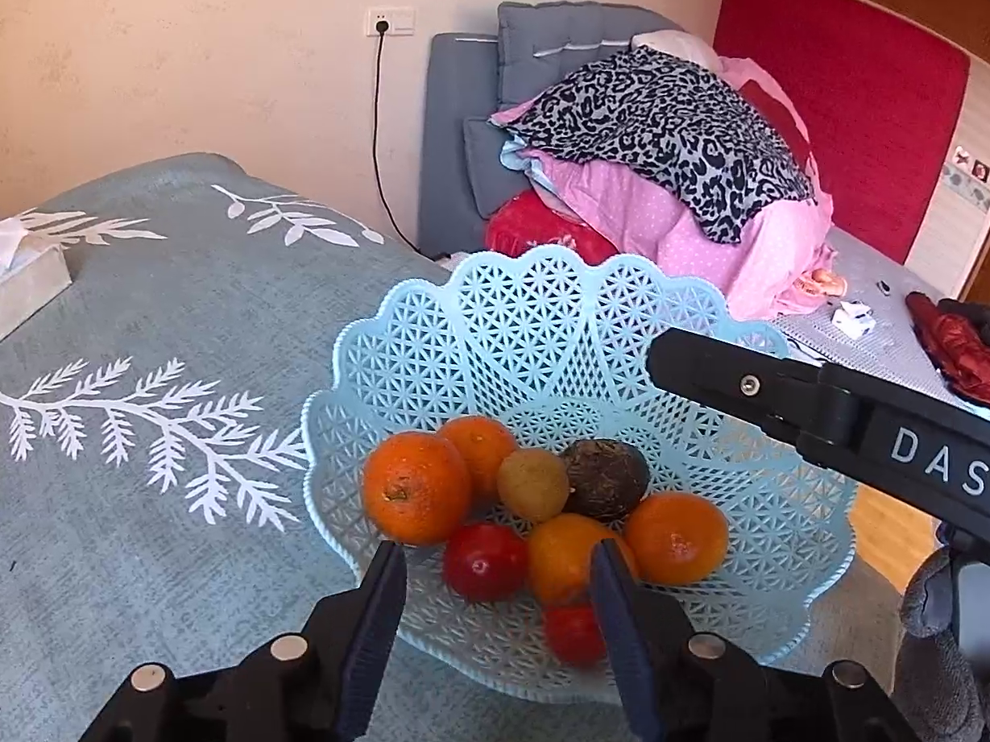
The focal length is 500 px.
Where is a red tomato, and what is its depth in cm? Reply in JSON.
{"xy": [486, 557], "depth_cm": 15.8}
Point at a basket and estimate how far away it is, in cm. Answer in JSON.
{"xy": [536, 342], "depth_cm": 25.6}
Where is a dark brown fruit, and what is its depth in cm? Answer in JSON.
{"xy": [607, 470], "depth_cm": 18.3}
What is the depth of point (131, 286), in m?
0.29
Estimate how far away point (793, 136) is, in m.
1.53
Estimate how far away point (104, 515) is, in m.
0.17
